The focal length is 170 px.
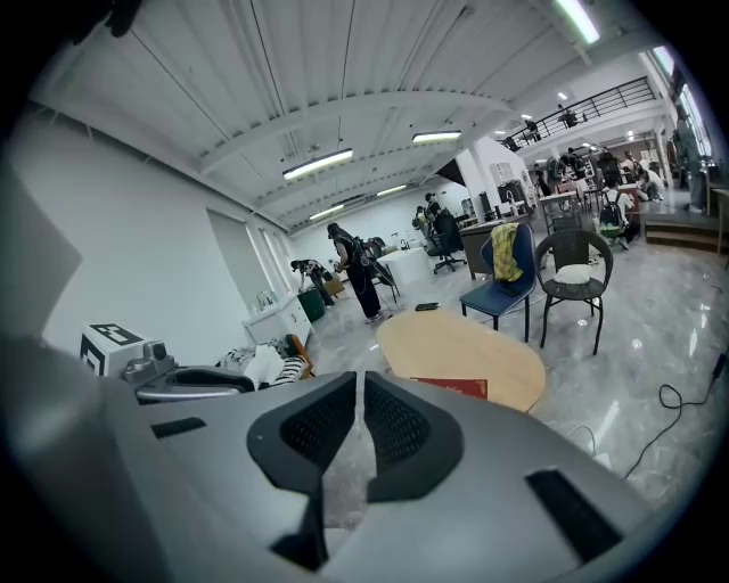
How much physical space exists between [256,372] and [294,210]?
15.901 feet

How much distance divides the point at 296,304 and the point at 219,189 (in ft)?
7.13

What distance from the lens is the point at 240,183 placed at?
7.639 feet

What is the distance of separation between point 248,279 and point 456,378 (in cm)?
307.8

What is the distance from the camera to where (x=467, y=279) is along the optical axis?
2378 mm

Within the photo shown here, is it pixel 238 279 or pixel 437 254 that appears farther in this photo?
pixel 437 254

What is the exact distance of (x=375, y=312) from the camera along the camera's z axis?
2424 millimetres

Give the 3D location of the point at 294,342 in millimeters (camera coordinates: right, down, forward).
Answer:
(-623, 492, 1460)

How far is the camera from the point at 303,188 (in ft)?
10.89

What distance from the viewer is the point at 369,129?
2.29m

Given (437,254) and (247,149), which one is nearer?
(247,149)

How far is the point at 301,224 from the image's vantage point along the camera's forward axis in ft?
15.95

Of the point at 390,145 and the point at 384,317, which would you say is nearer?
the point at 384,317

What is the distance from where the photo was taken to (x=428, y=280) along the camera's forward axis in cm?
305.9

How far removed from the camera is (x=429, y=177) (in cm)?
487.5

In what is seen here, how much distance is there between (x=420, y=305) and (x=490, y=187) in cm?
448.8

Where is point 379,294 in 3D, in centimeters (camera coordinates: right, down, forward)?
(33.6, 12.5, 341.5)

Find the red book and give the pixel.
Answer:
(451, 387)
